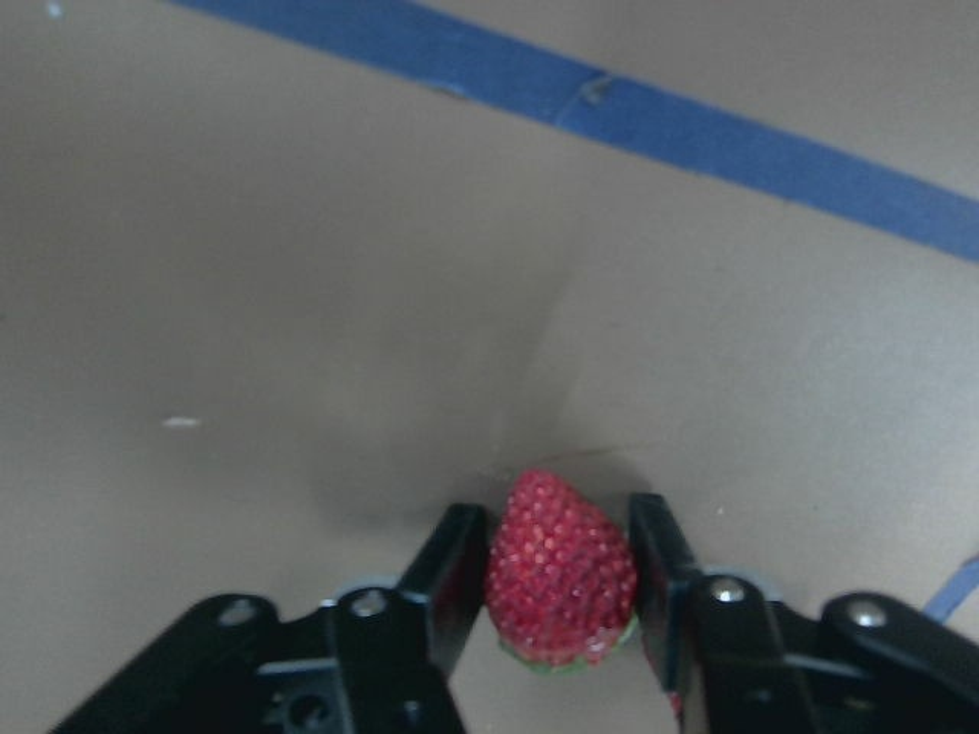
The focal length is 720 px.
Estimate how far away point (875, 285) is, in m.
0.127
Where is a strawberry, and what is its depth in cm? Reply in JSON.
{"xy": [559, 589], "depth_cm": 13.0}
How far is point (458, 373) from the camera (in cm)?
12.8
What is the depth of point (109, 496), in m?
0.133
